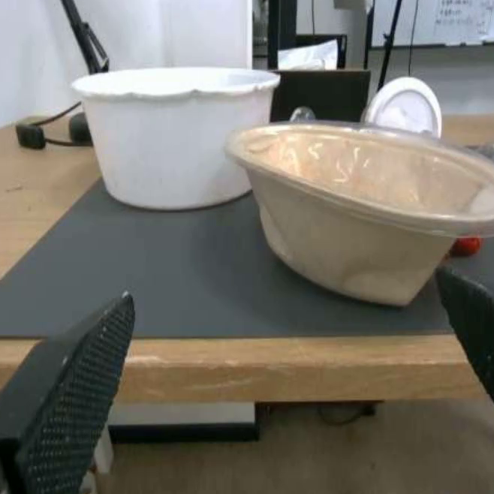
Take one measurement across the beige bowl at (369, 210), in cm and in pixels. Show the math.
True size ≈ 13.4 cm
Endpoints: (355, 297), (383, 129)
Size in the image = √((383 − 355)² + (297 − 129)²) = 170 px
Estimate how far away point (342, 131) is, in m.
0.332
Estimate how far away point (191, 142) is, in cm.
34.6
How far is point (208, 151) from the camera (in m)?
0.356
